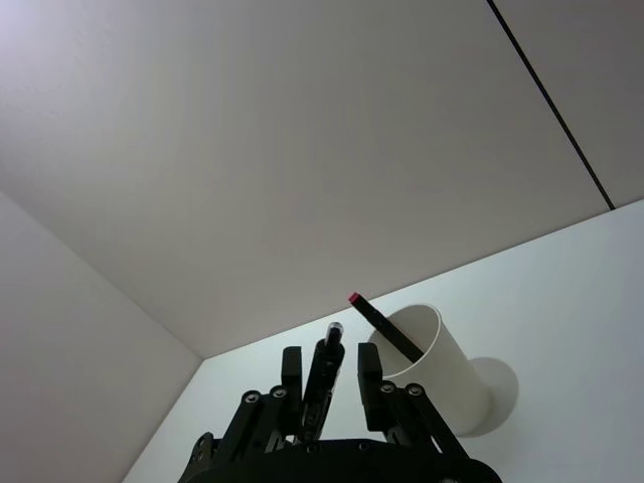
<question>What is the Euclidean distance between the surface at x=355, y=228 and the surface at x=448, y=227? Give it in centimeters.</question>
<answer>13.8 cm</answer>
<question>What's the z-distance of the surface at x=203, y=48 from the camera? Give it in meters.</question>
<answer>0.508 m</answer>
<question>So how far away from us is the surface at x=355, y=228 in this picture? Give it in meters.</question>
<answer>0.618 m</answer>
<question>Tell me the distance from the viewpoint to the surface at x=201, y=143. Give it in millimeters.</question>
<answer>606 mm</answer>
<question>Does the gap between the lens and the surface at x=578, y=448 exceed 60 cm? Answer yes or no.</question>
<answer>no</answer>
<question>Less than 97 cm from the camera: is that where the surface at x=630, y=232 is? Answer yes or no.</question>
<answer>yes</answer>
